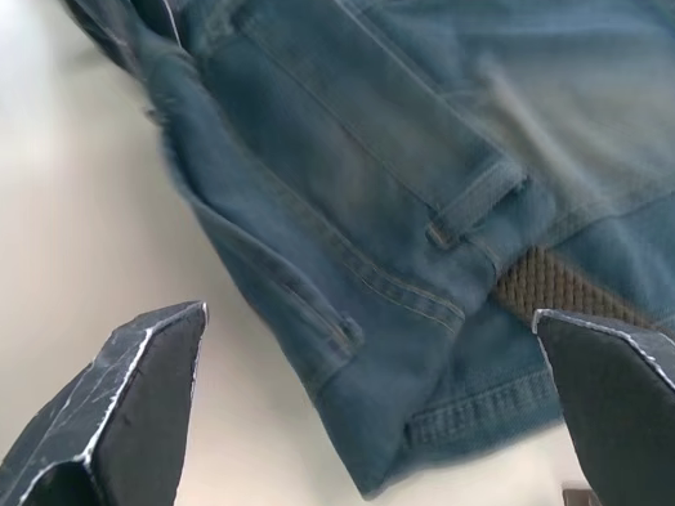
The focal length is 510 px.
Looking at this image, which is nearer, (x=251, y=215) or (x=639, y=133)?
(x=251, y=215)

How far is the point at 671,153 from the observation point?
0.26m

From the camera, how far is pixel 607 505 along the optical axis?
0.08 metres

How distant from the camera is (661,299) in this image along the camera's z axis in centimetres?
21.4

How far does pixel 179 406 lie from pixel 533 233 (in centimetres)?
17.9

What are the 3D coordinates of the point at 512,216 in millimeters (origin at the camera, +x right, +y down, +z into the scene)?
(76, -16, 221)

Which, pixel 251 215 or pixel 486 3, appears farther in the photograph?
pixel 486 3

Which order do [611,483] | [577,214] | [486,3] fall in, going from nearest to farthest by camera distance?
1. [611,483]
2. [577,214]
3. [486,3]

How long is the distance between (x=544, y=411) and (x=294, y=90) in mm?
176

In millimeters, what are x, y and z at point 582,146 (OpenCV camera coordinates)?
(127, -55, 261)

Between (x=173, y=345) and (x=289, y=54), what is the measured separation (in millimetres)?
196

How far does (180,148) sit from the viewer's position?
0.20 metres

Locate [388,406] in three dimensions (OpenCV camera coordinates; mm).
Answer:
(17, 52, 171)

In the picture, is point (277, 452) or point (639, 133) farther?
point (639, 133)

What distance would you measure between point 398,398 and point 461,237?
75 mm

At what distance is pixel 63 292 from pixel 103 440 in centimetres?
17.4

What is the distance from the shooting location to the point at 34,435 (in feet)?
0.20

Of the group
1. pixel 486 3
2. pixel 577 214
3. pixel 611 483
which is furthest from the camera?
pixel 486 3

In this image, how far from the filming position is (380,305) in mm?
202

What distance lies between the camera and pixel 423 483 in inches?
7.10

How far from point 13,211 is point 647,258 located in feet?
0.94

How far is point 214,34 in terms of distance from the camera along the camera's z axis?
244 millimetres

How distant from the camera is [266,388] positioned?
0.20 meters
